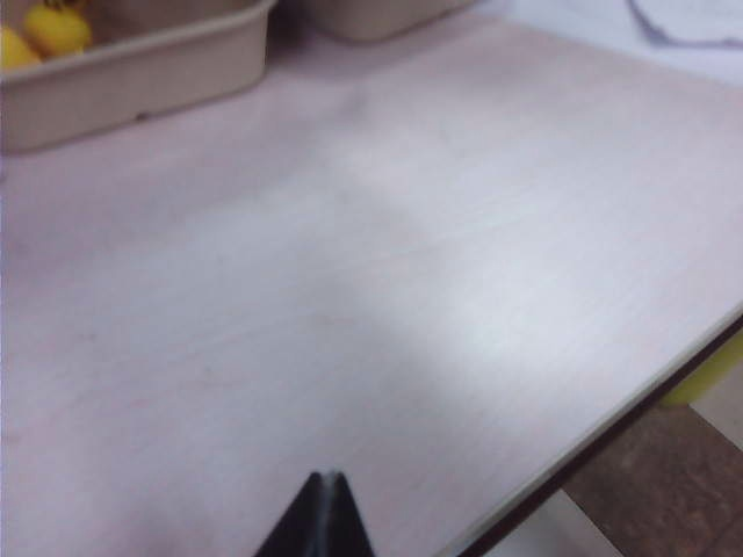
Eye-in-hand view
Question: Determine if the yellow duck seen at x=55, y=26 is positioned left of the end effector. True or false?
Answer: True.

Question: Report the yellow duck seen at x=55, y=26's offset above or below the gripper's aim line in the gripper frame.
Answer: 63 mm up.

Question: How far forward must the end effector still travel before its fingertips draw even with the yellow duck seen at x=55, y=26?
Answer: ~231 mm.

